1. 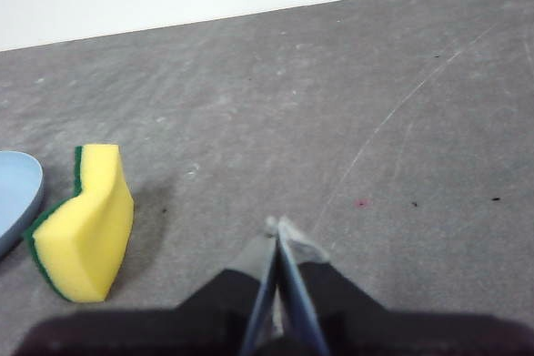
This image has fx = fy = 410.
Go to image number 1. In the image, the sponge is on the left.
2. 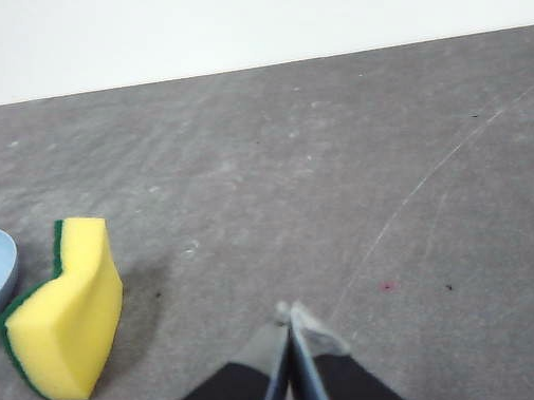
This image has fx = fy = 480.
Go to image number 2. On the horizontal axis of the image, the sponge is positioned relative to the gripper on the left.
